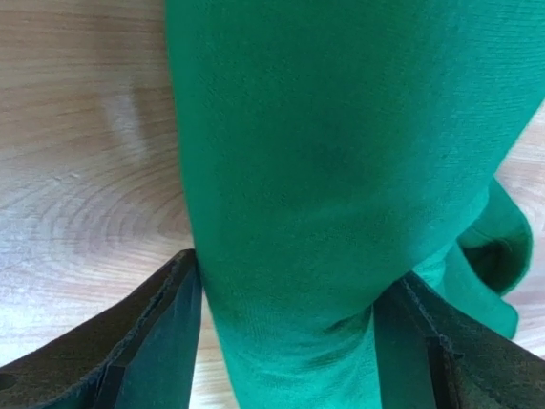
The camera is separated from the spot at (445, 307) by 4 inches.
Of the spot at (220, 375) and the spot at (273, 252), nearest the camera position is the spot at (273, 252).
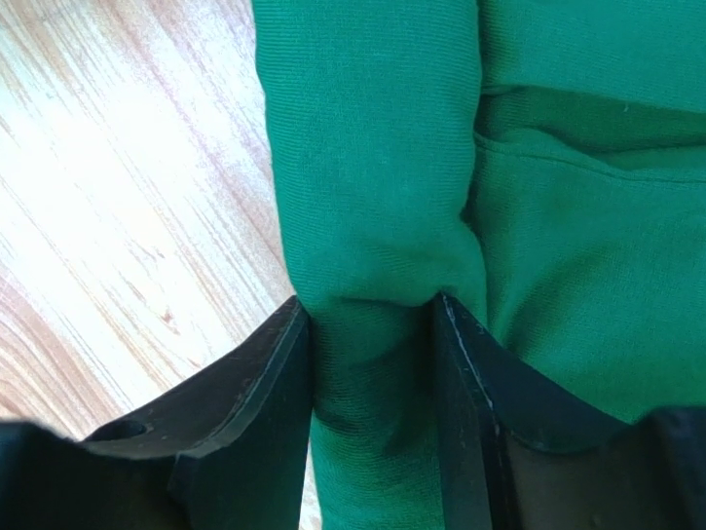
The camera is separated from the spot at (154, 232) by 7 inches.
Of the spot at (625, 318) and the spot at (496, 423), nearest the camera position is the spot at (496, 423).
